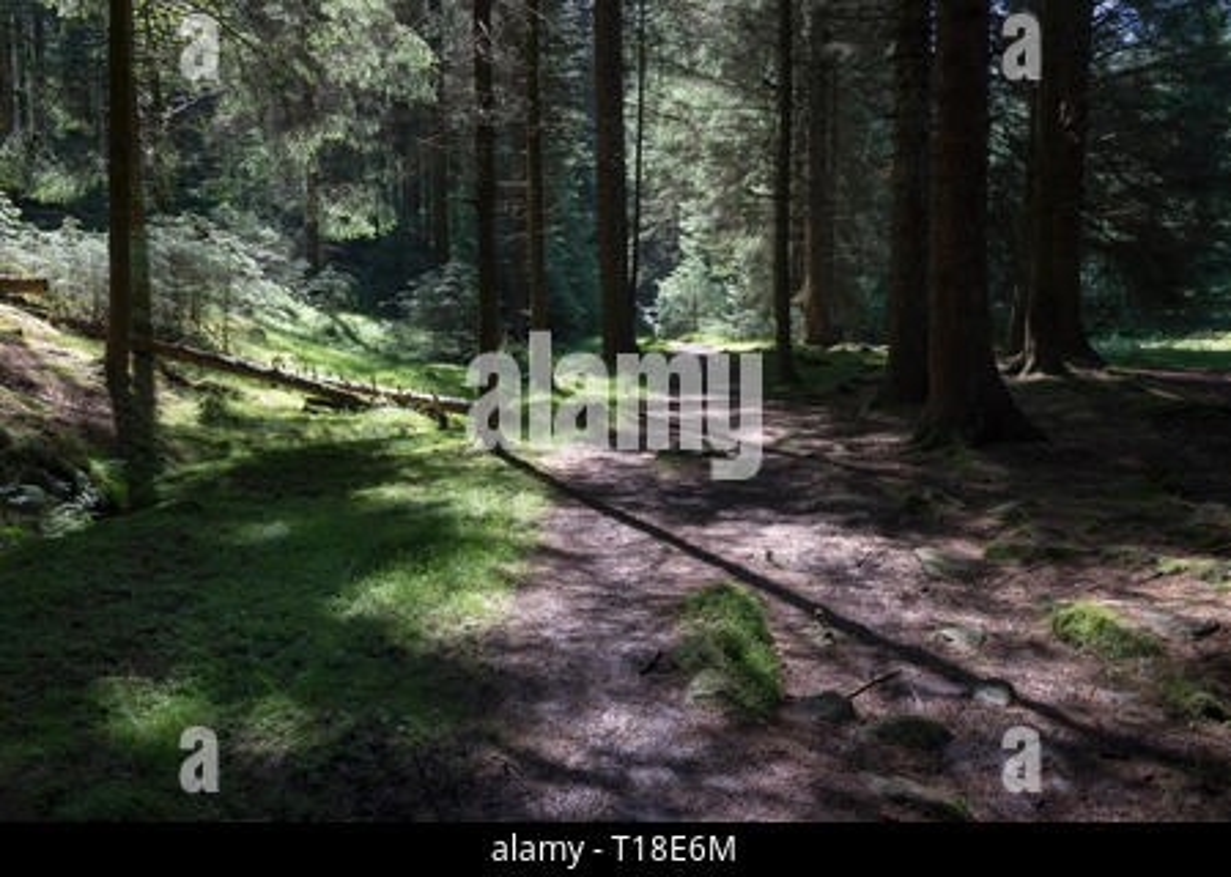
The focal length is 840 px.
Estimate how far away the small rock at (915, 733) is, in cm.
392.4
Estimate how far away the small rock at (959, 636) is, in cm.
496.1
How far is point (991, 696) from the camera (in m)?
4.234
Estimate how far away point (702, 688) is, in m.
4.322
